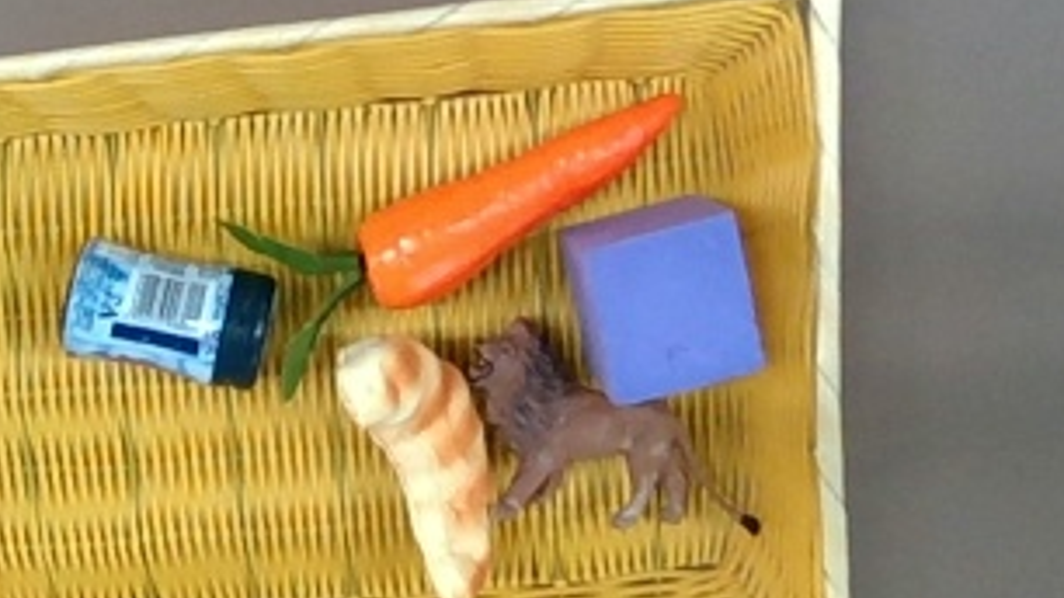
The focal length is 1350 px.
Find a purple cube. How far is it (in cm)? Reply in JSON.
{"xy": [662, 286], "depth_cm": 49.6}
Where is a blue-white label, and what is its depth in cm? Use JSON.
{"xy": [144, 311], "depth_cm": 51.8}
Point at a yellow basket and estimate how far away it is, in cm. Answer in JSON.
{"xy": [130, 571], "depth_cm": 58.2}
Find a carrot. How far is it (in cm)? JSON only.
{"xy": [439, 234], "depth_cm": 52.1}
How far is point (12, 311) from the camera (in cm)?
56.1
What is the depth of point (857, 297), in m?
0.559
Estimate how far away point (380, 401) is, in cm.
49.3
